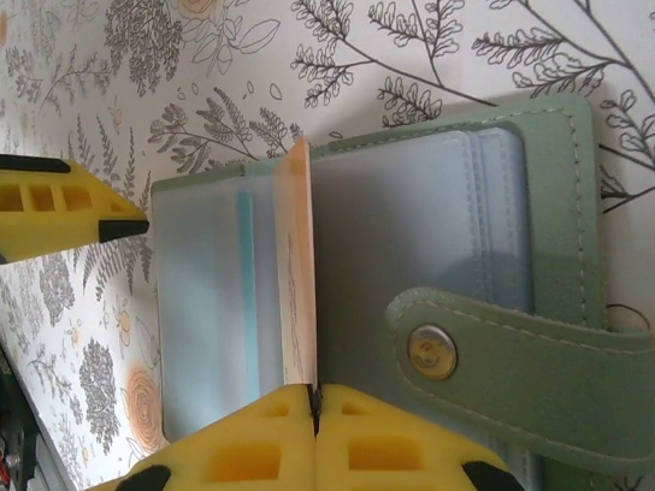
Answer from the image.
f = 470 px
Query: How far off is the spot at (55, 353) from whoever took this picture?
Result: 0.313 metres
Query: Estimate depth: the spot at (329, 467).
Result: 0.063 metres
Query: Estimate the distance between the camera and the spot at (376, 158).
Result: 0.112 metres
Query: What's the depth of the spot at (399, 213) in this frame?
Result: 0.107 metres
Query: What depth would a depth sensor at the camera report for the spot at (393, 82)?
Result: 0.112 metres
Query: How far does the spot at (124, 285) lie from the point of view of this shot?
Result: 0.227 metres
